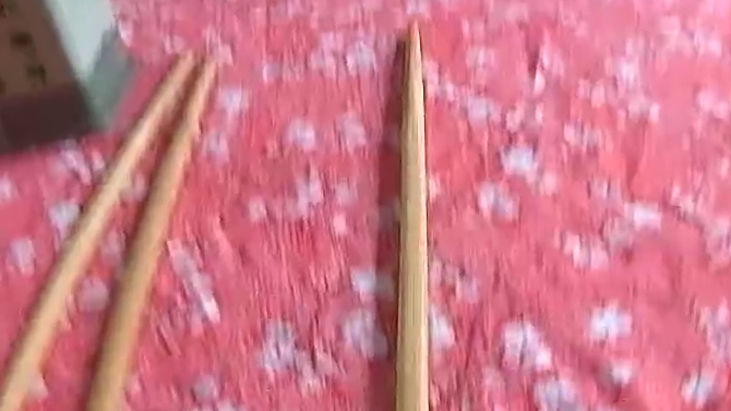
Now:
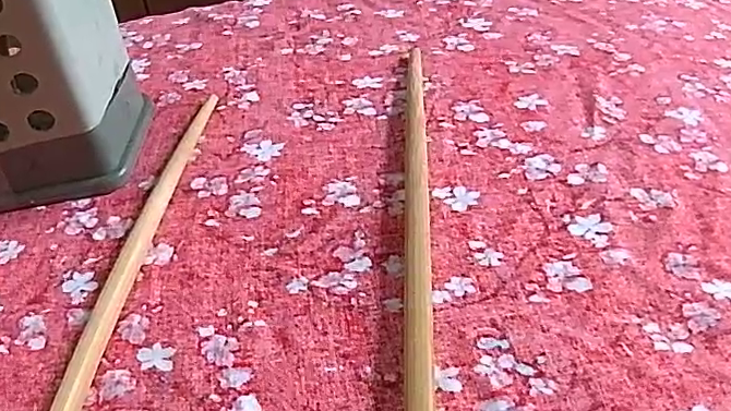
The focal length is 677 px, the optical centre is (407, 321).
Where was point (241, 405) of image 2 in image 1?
[204, 306]
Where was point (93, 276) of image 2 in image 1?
[77, 206]
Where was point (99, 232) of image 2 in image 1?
[84, 169]
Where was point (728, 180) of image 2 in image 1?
[659, 127]
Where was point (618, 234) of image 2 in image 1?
[548, 169]
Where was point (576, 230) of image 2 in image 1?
[509, 165]
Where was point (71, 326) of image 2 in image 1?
[57, 249]
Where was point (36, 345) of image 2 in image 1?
[25, 265]
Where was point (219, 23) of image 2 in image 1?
out of view
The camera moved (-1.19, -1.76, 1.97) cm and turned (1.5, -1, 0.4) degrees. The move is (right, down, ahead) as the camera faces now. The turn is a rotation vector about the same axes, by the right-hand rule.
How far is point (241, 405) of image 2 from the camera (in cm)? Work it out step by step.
In image 1: (204, 306)
Lens distortion: small
With the camera's turn undone = (204, 306) rotated by (-1.5, 1, -0.4) degrees = (217, 325)
Disparity in y = 325 - 405 = -80 px
Pixels from centre = 325 - 321 = 4 px
Depth = (focal length * move down - pixels from centre * move ahead) / disparity = (677 * (-1.76) - 4 * 1.97) / (-80) = (-1191.52 - 7.88) / (-80) = -1199.4 / (-80) = 15.0 cm
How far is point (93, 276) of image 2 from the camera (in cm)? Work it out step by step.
In image 1: (77, 206)
Lens distortion: too large to triangulate
Depth: about 17.9 cm
